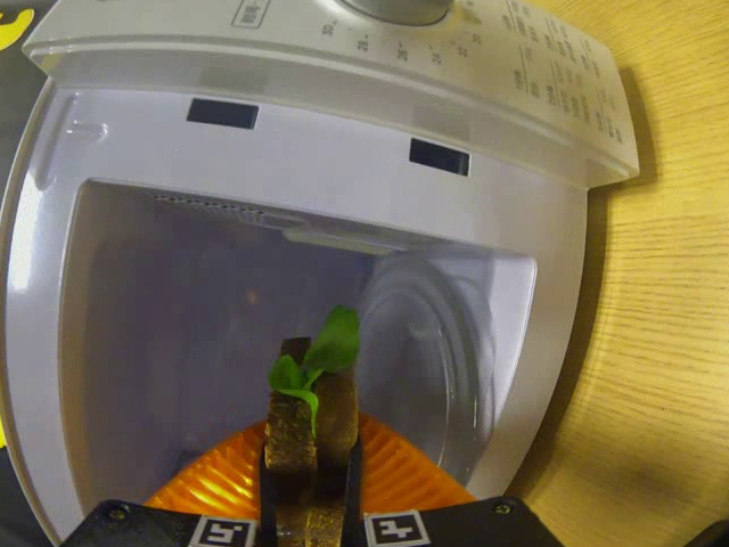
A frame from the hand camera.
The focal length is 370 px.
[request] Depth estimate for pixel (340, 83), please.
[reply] The camera is 10.3 centimetres from pixel (340, 83).
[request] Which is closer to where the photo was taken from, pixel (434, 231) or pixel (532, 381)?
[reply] Should be pixel (434, 231).
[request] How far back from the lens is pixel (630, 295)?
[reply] Pixel (630, 295) sits about 13.9 centimetres away.
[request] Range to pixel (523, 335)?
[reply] Depth: 15.0 centimetres.
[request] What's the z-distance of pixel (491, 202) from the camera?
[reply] The depth is 14.0 centimetres.
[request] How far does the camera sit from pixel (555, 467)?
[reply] I'd estimate 15.3 centimetres.
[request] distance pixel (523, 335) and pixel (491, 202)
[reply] The distance is about 6.5 centimetres.
